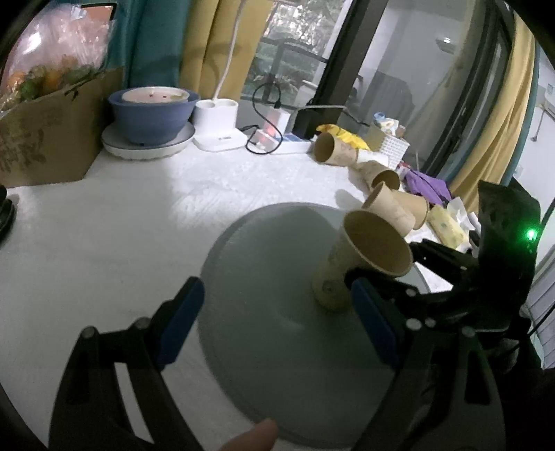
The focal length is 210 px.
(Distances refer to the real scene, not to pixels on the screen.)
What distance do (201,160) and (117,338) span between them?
0.304 meters

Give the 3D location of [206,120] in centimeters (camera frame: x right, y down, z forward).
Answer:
(-12.5, -19.1, 34.0)

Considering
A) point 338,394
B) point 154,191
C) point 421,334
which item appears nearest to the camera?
point 421,334

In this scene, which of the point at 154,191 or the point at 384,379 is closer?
the point at 384,379

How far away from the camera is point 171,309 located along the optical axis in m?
0.083

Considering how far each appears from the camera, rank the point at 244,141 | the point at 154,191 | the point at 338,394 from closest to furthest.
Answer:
the point at 338,394 → the point at 154,191 → the point at 244,141

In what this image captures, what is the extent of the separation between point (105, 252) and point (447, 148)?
1.395m

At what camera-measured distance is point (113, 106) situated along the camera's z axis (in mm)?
201

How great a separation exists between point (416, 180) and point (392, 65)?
0.541 m

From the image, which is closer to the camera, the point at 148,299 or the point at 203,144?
the point at 148,299

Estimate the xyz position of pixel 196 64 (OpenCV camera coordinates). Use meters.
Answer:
(-0.146, -0.298, 0.289)

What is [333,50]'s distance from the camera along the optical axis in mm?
472

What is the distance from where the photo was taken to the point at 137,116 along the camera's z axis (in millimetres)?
219

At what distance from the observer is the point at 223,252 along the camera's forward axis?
205mm

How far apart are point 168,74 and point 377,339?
473 mm

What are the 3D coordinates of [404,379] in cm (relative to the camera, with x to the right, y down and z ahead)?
(3.9, 4.7, 4.3)

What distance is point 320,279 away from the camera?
189 mm

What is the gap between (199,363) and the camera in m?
0.126

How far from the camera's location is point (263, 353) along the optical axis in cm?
14.5

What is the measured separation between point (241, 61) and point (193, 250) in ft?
1.168

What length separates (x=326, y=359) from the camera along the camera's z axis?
0.153 m

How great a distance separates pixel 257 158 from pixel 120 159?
0.245m

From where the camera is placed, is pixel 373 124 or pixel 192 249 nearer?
pixel 192 249
